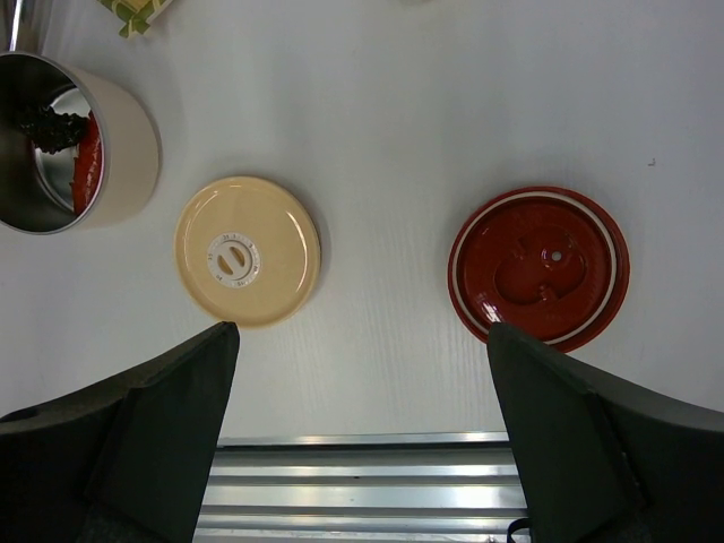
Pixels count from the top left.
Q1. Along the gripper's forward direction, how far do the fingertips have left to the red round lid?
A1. In the pointing direction, the distance still to close between the jaws and the red round lid is 4.7 inches.

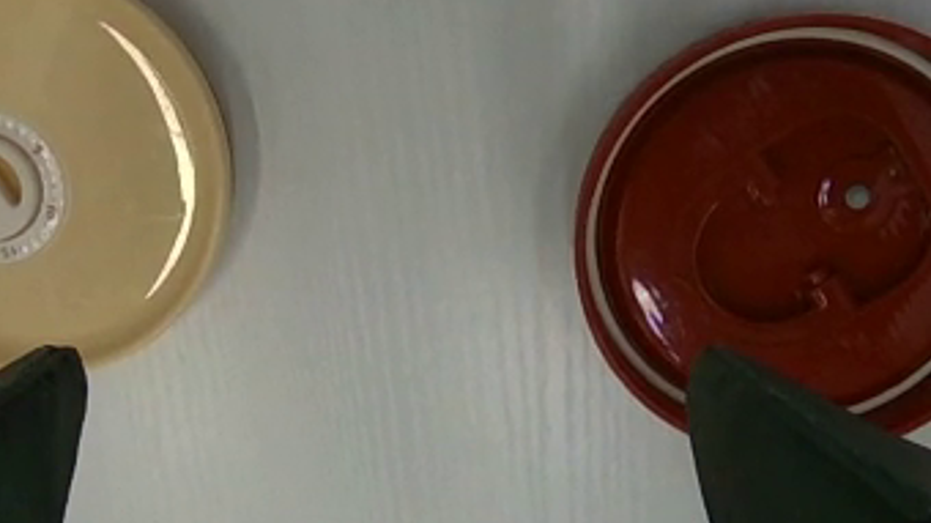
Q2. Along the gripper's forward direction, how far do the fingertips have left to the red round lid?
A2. In the pointing direction, the distance still to close between the jaws and the red round lid is 4.1 inches.

